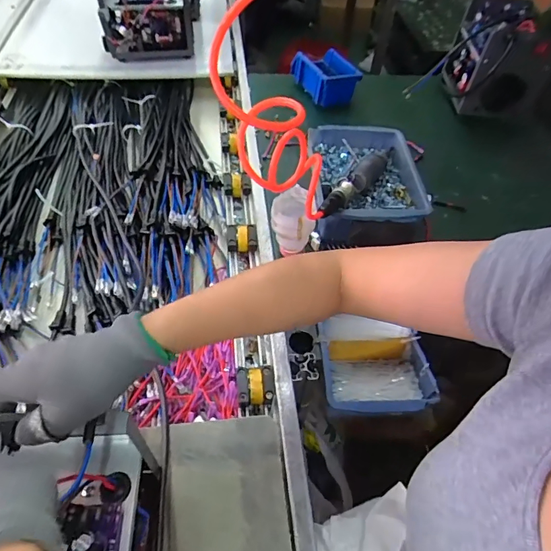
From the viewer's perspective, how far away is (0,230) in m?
0.739

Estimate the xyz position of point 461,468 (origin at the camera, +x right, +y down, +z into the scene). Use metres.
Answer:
(0.122, 0.127, 0.277)

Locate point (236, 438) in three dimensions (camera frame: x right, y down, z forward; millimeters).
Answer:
(-49, 201, 518)

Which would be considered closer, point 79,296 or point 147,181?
point 79,296

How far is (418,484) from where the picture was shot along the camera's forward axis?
1.024 feet

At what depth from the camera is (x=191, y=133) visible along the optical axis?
1.023 m

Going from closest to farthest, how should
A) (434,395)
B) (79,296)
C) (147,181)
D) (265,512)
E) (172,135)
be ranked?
(265,512) < (434,395) < (79,296) < (147,181) < (172,135)

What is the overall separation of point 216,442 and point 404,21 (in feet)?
7.638

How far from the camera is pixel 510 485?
24.8cm

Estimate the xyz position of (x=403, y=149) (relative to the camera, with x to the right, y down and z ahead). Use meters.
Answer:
(0.245, -0.242, 0.808)

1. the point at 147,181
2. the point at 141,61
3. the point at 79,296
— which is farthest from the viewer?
the point at 141,61

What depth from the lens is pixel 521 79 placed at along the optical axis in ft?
3.050

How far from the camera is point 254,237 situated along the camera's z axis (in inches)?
30.14

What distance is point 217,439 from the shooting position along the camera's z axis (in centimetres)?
51.8

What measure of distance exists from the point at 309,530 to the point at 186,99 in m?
0.987

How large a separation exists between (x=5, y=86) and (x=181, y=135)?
472 millimetres

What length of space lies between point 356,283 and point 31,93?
1038 mm

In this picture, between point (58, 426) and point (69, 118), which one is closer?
point (58, 426)

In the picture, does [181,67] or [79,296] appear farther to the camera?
[181,67]

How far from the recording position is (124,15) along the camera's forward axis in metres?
1.026

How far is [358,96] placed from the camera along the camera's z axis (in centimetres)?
101.4

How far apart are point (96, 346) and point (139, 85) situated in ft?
3.159

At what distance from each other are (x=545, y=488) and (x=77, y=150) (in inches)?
38.25
